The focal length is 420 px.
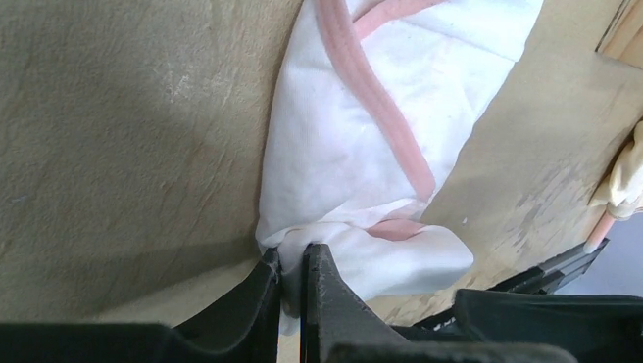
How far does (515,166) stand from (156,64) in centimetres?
23.5

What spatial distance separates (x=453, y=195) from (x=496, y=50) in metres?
0.097

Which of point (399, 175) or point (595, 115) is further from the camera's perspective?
point (595, 115)

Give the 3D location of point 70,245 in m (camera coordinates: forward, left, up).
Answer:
(0.105, 0.063, -0.016)

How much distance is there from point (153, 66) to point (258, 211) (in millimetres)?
62

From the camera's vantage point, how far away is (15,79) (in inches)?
3.12

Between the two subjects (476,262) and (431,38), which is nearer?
(431,38)

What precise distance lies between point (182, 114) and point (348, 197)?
6.3cm

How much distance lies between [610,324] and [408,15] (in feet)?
0.446

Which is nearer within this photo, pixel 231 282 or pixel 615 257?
pixel 231 282

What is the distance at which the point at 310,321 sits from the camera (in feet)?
0.276

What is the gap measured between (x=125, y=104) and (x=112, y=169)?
0.017m

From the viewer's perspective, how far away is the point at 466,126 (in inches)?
6.59

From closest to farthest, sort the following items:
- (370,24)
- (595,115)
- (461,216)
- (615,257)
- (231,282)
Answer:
(370,24), (231,282), (461,216), (595,115), (615,257)

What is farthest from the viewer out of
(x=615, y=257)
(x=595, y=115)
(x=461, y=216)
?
(x=615, y=257)

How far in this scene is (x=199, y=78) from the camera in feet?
0.336

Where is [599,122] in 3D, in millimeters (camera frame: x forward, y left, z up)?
(330, -221, 47)

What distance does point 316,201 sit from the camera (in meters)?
0.137

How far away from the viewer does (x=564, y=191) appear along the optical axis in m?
0.377

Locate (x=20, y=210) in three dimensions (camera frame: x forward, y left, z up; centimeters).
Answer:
(9.3, 6.7, -0.7)

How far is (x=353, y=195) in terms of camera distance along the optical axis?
0.477 feet

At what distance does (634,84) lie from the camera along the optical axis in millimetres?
333

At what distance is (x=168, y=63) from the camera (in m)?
0.096
